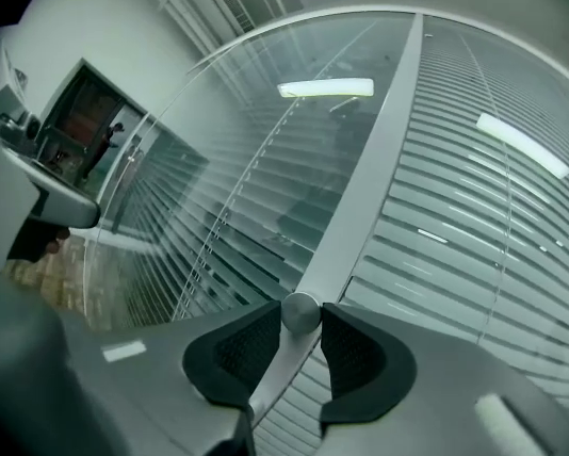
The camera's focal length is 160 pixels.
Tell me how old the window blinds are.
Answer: I can't tell the age of the blinds from a photo.
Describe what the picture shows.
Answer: A gripper with two dark fingertips is positioned around a small round metal knob on a pale frame, with glass panels and slatted blinds behind it.
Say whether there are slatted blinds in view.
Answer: Yes, there are.
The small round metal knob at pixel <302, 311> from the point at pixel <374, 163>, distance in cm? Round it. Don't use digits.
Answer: fourteen centimetres
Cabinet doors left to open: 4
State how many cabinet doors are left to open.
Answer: There are 4 cabinet doors left to open.
